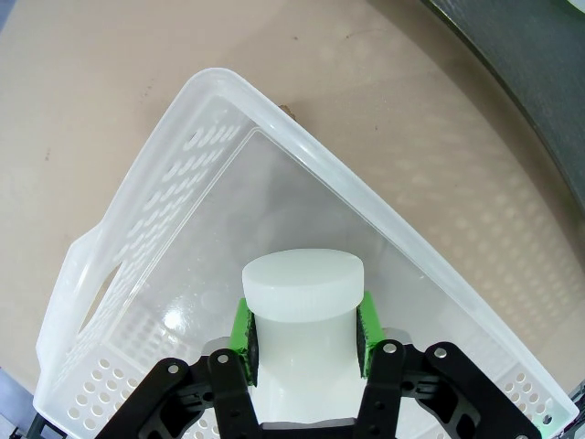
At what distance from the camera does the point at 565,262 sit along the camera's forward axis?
17.5 centimetres

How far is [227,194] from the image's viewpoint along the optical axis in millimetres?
159

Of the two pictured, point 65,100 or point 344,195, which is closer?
point 344,195

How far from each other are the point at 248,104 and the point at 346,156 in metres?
0.088

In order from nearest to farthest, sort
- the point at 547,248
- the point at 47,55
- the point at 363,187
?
the point at 363,187 → the point at 47,55 → the point at 547,248

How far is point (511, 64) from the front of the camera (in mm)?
130

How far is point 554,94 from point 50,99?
280 mm

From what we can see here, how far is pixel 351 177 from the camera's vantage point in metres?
0.080

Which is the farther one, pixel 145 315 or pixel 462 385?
pixel 145 315

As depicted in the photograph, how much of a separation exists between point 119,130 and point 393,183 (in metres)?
0.140

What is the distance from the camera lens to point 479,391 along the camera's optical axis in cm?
7.8

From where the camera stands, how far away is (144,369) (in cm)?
20.5

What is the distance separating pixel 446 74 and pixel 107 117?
0.169 metres

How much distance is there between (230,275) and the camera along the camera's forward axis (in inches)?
6.89

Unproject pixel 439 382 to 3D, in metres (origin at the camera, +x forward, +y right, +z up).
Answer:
(0.091, 0.047, -0.051)

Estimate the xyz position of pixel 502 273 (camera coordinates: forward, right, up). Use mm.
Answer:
(177, 132, -31)

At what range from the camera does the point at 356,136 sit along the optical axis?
149 mm

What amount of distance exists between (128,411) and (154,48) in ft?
0.489

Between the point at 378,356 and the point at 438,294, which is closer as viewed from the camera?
the point at 378,356

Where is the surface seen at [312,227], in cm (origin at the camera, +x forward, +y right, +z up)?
(16.6, 1.0, -0.1)

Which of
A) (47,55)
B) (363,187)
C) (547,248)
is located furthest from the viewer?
(547,248)

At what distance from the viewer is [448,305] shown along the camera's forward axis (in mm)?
185

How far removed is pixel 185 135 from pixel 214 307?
0.125 m
